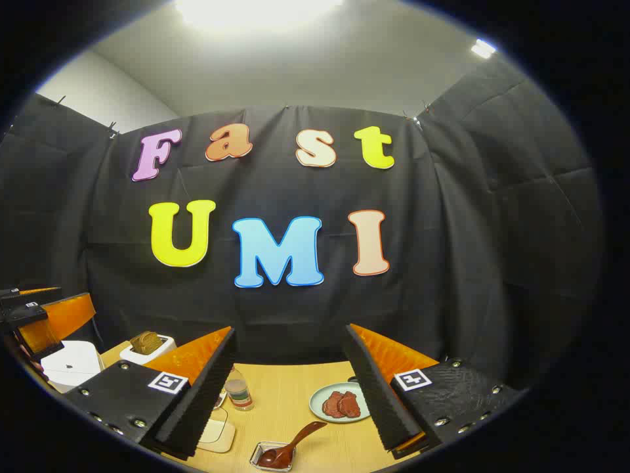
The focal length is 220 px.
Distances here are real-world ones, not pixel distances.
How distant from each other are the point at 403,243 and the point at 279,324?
0.67 metres

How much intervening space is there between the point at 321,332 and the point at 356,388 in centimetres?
33.4

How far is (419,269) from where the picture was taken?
2.873 feet

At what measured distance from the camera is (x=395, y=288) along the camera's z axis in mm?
861

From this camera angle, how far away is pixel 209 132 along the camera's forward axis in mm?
901

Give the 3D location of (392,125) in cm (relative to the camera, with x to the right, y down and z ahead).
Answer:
(53.0, -81.2, 113.6)

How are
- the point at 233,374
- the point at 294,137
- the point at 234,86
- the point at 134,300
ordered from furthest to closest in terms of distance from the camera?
the point at 234,86
the point at 294,137
the point at 134,300
the point at 233,374

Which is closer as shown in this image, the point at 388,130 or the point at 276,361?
the point at 276,361

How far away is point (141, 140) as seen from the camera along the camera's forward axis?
29.16 inches

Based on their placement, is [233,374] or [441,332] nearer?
[233,374]

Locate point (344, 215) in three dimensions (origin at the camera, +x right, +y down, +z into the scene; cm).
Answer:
(13.0, -10.1, 90.8)

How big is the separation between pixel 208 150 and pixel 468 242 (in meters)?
1.32

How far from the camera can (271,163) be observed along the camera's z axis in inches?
36.03

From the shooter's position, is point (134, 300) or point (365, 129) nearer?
point (134, 300)

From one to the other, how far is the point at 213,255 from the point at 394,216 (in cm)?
81.9

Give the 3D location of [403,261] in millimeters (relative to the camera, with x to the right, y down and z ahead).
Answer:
(401, 126, 893)

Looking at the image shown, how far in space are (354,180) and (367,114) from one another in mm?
644

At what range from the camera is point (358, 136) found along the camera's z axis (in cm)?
105.5

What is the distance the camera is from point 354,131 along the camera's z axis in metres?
1.07

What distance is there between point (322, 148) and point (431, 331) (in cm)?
112.8

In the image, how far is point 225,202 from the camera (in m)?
0.83

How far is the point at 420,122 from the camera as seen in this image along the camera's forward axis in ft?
3.69

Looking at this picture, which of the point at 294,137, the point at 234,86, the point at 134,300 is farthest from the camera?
the point at 234,86
